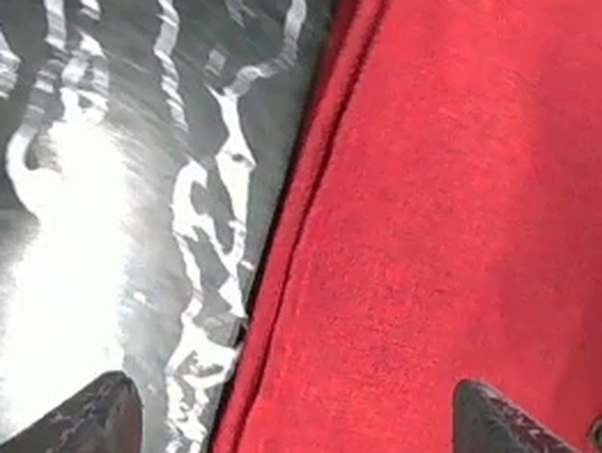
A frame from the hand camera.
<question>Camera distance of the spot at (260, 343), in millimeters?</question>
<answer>I'd say 322 millimeters.</answer>
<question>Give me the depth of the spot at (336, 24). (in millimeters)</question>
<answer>It's 315 millimeters away.</answer>
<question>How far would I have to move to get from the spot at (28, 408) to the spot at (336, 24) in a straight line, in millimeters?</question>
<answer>I'd say 167 millimeters.</answer>
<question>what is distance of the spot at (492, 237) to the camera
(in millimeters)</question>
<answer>About 352 millimeters.</answer>
